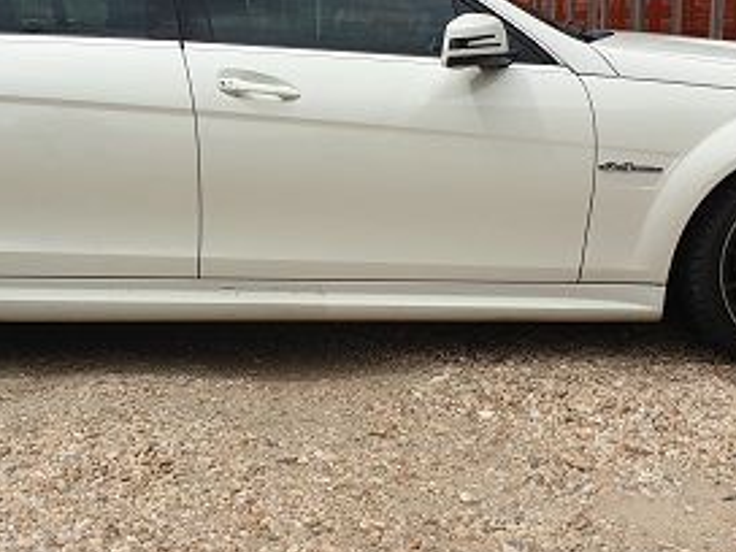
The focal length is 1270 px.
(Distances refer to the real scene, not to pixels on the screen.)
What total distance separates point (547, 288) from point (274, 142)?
0.97 meters

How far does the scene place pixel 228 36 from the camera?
3.94 m

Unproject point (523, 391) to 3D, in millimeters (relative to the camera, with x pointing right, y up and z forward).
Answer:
(461, -342, 3835)

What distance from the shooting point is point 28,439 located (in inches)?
135

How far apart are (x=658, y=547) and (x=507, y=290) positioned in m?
1.27

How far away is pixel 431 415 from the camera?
3.65 metres

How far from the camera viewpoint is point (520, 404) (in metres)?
3.73

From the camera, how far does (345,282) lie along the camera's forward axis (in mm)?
3978

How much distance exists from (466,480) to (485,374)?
76cm

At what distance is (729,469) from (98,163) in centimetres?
201

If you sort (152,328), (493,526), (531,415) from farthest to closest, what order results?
(152,328), (531,415), (493,526)

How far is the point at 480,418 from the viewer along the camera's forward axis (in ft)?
11.9

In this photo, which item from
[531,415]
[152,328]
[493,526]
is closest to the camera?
[493,526]

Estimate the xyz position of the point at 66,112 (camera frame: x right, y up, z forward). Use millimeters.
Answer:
(-926, 502, 3816)

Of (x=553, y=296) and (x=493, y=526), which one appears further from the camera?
(x=553, y=296)

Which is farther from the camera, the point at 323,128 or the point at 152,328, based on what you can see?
the point at 152,328

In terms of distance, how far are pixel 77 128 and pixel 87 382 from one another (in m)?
0.79

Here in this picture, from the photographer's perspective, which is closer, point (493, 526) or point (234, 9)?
point (493, 526)

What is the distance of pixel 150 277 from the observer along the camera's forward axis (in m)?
3.95

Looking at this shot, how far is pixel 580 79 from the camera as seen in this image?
3.97m

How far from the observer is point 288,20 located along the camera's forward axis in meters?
3.97

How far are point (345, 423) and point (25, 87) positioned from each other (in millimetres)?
1414

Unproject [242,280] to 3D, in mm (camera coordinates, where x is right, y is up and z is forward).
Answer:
(-397, -13, 3966)
